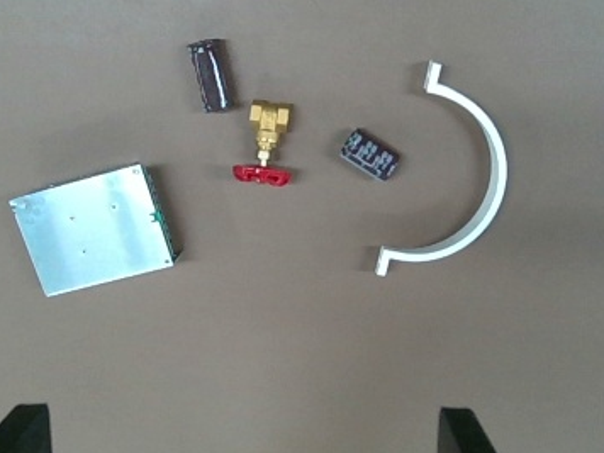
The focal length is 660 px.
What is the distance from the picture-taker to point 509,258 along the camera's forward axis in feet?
2.07

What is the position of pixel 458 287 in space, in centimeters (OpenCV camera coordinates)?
(15.1, 5.8, 64.1)

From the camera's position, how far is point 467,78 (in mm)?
585

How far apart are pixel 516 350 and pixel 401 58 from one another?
1.008 ft

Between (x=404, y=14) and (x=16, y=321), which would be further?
(x=16, y=321)

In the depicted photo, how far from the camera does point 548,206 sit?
2.021 feet

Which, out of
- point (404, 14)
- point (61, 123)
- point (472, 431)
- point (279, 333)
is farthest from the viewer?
point (279, 333)

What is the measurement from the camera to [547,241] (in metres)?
0.63

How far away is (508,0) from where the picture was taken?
1.855 feet

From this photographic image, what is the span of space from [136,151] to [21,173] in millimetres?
116

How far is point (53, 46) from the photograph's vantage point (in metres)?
0.59

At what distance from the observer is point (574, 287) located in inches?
25.09

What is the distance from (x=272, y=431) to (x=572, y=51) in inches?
18.50

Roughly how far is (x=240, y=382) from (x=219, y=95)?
11.57 inches

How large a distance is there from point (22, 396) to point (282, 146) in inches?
15.08

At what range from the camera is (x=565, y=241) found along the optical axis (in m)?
0.62

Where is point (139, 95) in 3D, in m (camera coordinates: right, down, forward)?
(-0.150, -0.121, 0.598)

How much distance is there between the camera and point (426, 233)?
2.058 feet

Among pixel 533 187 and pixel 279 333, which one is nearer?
pixel 533 187

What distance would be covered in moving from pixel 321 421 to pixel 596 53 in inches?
17.35

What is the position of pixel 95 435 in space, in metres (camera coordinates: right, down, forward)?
(-0.219, 0.221, 0.701)

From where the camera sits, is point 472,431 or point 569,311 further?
point 569,311

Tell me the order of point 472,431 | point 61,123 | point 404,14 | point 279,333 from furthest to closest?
point 279,333
point 61,123
point 404,14
point 472,431
